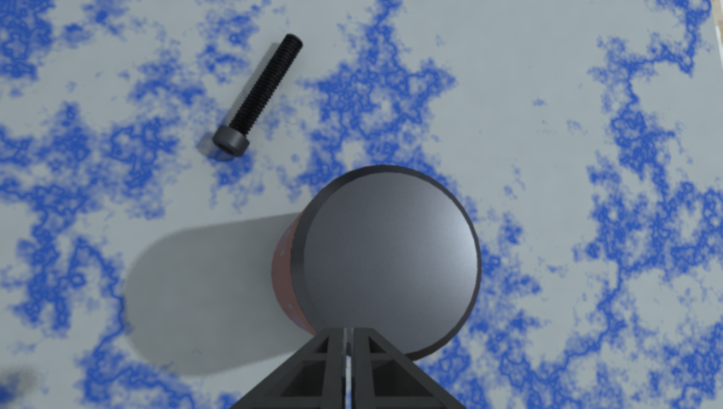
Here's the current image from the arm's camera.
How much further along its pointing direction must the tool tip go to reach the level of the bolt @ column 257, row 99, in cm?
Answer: About 17.5 cm.
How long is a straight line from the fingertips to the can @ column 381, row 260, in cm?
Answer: About 6.6 cm.
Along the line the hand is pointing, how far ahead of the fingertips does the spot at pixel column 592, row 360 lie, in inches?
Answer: About 7.3 in.
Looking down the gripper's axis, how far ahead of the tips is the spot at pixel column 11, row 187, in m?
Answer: About 0.146 m.
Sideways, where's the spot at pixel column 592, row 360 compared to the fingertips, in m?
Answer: Right: 0.153 m.
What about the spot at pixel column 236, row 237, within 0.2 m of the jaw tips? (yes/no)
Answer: Yes.
